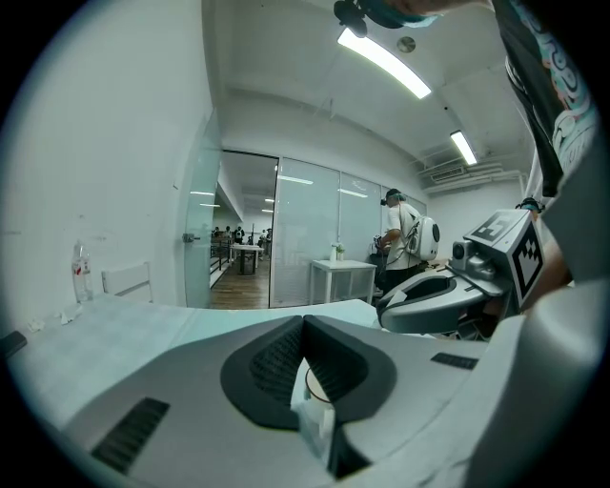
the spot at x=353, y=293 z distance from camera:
2.39 m.
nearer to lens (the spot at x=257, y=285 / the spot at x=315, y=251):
The spot at x=315, y=251.
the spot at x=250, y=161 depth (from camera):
2.15 m.
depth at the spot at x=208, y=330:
0.32 m.
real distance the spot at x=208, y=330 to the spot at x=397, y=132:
3.77 m.
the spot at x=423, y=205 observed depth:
3.31 m.
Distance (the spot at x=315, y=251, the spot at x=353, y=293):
1.05 m.
